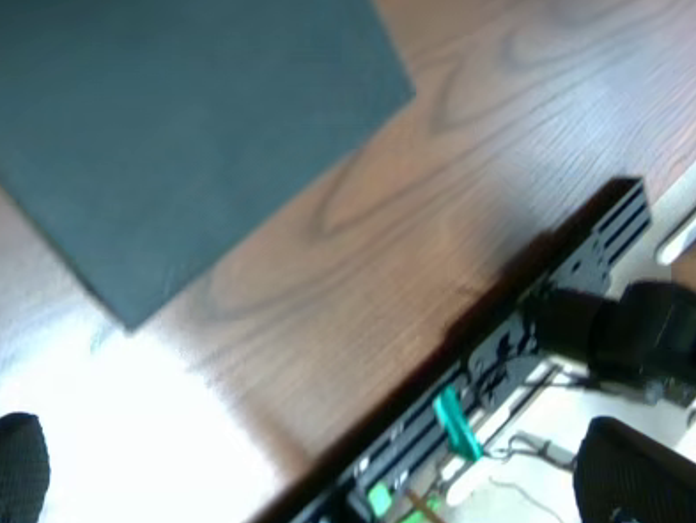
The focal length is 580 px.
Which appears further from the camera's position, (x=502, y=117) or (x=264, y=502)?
(x=502, y=117)

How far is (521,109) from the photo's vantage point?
0.516 metres

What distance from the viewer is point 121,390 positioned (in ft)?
1.118

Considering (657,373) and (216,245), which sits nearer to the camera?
(216,245)

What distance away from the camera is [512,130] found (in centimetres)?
51.4

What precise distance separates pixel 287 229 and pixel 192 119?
146 mm

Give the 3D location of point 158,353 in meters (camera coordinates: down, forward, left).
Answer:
(0.057, 0.351, 0.118)

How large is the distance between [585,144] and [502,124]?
12.6cm

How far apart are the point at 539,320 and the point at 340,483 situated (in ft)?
0.740

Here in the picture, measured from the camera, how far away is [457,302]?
1.661 feet

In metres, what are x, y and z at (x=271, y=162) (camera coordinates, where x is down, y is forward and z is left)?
(-0.050, 0.284, 0.038)

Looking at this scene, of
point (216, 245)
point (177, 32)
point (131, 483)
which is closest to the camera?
point (177, 32)

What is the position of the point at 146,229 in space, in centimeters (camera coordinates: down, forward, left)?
(-1.4, 25.1, 9.1)

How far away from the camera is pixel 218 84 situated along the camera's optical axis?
0.261m

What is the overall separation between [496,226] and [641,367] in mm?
162

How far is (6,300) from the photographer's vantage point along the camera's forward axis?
295 mm

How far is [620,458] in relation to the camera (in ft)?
0.277

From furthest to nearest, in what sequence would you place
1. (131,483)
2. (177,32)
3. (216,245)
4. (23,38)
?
(131,483)
(216,245)
(177,32)
(23,38)

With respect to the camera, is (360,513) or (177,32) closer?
(177,32)

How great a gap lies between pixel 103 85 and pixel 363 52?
0.140 metres

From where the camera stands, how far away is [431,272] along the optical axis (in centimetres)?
48.1

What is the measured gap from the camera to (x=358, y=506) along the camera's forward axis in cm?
43.4

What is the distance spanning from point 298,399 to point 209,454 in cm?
7.3
